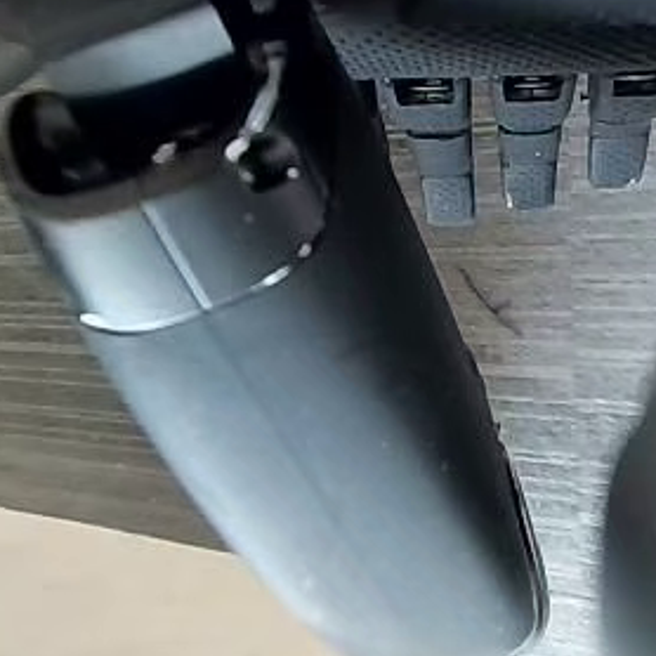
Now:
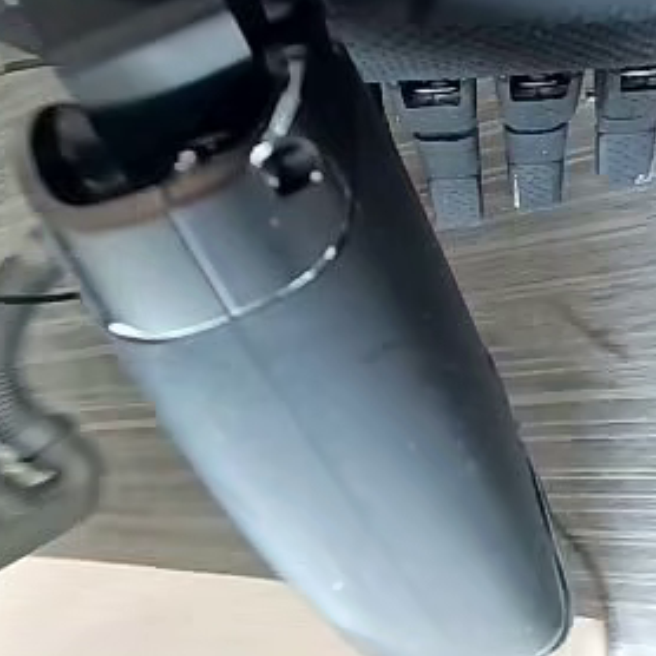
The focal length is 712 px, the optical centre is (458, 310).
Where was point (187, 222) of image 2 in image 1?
moved
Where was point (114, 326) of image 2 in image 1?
on the gripper
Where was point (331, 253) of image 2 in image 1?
moved
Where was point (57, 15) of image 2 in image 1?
on the gripper
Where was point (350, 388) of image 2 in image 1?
moved
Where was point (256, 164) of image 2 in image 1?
moved
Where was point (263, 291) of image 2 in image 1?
moved
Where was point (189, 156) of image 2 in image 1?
on the gripper
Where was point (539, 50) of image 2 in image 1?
on the gripper
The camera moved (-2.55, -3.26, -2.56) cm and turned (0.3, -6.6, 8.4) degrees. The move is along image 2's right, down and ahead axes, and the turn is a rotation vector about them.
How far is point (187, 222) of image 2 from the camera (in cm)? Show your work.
In image 1: it moved, so can't triangulate
Depth ~ 5.2 cm
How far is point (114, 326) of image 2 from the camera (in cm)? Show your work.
In image 1: it moves with the camera, so can't triangulate
Depth ~ 5.7 cm
